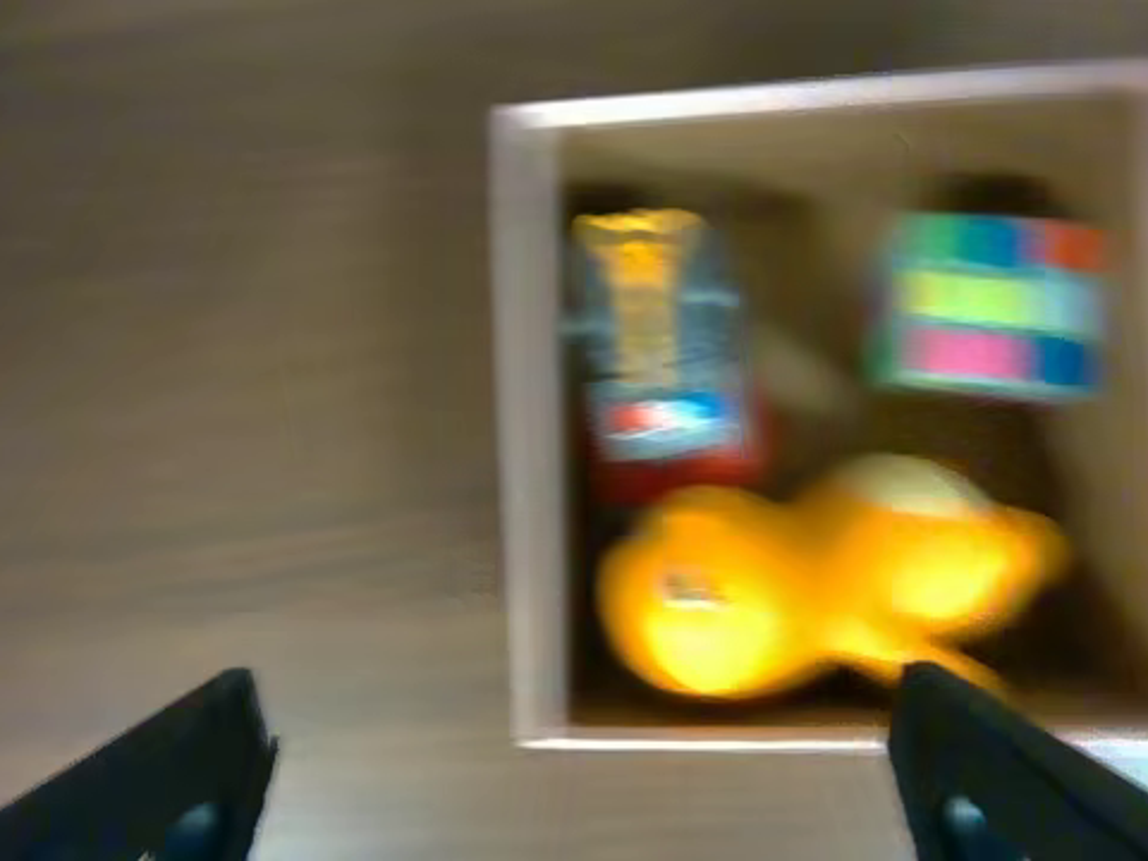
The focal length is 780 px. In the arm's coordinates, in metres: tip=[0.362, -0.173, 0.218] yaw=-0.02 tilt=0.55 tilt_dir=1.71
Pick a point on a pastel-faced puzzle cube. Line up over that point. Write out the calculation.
Pastel-faced puzzle cube: pixel (986, 331)
Going straight down, the gripper lands at: (627, 589)
Error right in the picture ≈ 0.115 m
Error up in the picture ≈ 0.082 m
Picture right, in the arm's axes = (cos(yaw), sin(yaw)) = (cos(-0.02), sin(-0.02)) = (1.000, -0.020)
Picture up, in the arm's axes = (-sin(yaw), cos(yaw)) = (0.020, 1.000)
Move = error right × picture right + error up × picture up = 0.115 × (1.000, -0.020) + 0.082 × (0.020, 1.000) = (0.117, 0.080) m
Goal = tip + move = (0.362, -0.173) + (0.117, 0.080) = (0.479, -0.093) m
Length of the move = √(0.117² + 0.080²) = 0.142 m
Lined up to begin with (within 0.02 m)? 0.142 ≥ 0.02, so no
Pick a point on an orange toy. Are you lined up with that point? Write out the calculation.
Orange toy: pixel (764, 594)
Going straight down, the gripper lands at: (627, 589)
Error right in the picture ≈ 0.039 m
Error up in the picture ≈ 0.000 m
Picture right, in the arm's axes = (cos(yaw), sin(yaw)) = (cos(-0.02), sin(-0.02)) = (1.000, -0.020)
Picture up, in the arm's axes = (-sin(yaw), cos(yaw)) = (0.020, 1.000)
Move = error right × picture right + error up × picture up = 0.039 × (1.000, -0.020) + 0.000 × (0.020, 1.000) = (0.039, -0.001) m
Goal = tip + move = (0.362, -0.173) + (0.039, -0.001) = (0.401, -0.174) m
Length of the move = √(0.039² + (-0.001)²) = 0.039 m
Lined up (within 0.02 m)? 0.039 ≥ 0.02, so no
